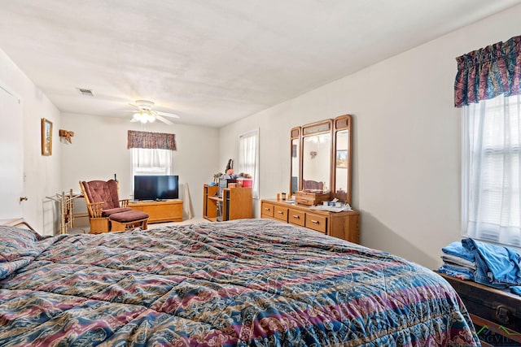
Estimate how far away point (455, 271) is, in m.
1.860
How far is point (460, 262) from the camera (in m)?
1.873
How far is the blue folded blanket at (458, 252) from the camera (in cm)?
191.4
